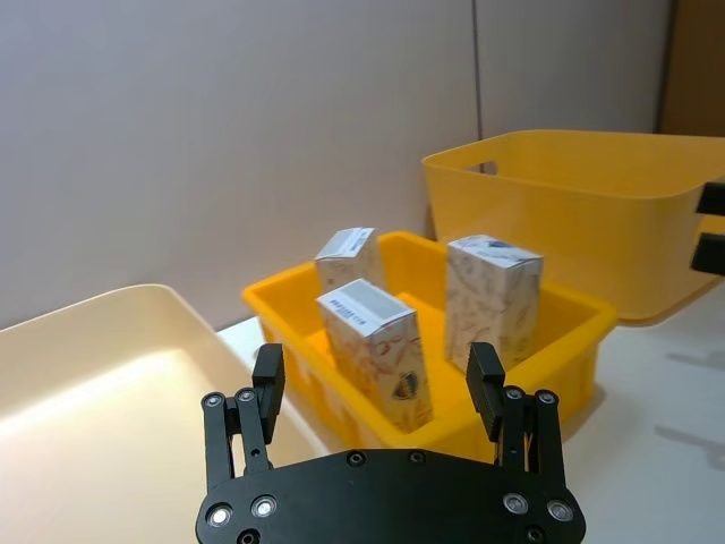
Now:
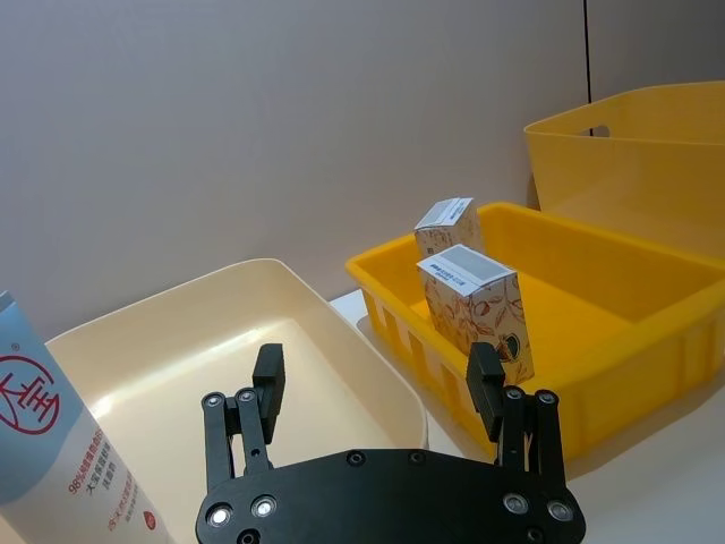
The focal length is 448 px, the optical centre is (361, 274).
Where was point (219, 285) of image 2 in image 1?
[95, 313]
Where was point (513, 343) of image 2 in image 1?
[412, 381]
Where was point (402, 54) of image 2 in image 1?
[306, 79]
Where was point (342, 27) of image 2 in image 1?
[243, 45]
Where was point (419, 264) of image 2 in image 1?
[320, 299]
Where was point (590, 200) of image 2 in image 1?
[482, 232]
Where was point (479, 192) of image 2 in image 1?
[380, 218]
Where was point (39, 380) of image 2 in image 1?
out of view
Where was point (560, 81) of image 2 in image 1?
[455, 117]
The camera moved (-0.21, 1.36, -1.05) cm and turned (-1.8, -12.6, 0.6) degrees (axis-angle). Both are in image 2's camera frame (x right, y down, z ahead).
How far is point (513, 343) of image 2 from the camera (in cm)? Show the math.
Same point in image 1: (412, 381)
Lens distortion: small
Without the rotation = (412, 381) rotated by (1.8, 12.6, -0.6) degrees = (516, 370)
Shift in y = 370 - 343 = 27 px
Pixels from centre = 370 - 274 = 96 px
Depth = (focal length · move down - pixels from centre · move ahead) / shift = (448 · 1.36 - 96 · (-1.05)) / 27 = (609.28 - (-100.8)) / 27 = 710.08 / 27 = 26.3 cm
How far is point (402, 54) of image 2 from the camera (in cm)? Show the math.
Same point in image 1: (306, 79)
Lens distortion: small
Without the rotation = (306, 79) rotated by (1.8, 12.6, -0.6) degrees = (403, 63)
Shift in y = 63 - 54 = 9 px, too small to triangulate
Depth by eye ≈ 45.5 cm
